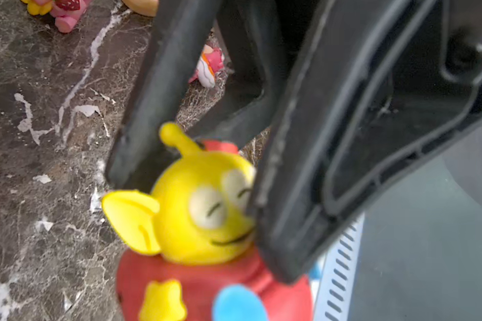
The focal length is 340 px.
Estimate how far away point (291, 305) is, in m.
0.07
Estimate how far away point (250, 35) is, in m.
0.11
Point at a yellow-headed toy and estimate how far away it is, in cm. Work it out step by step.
Location: (186, 222)
Edge pixels: (160, 253), (210, 150)
Size in the image = √((210 - 160)² + (253 - 150)²) = 114 px
Physical size ≈ 2.1 cm
Distance = focal length · physical size / size in the image = 340 · 2.1 / 114 = 6.3 cm
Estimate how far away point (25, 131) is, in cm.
28.5
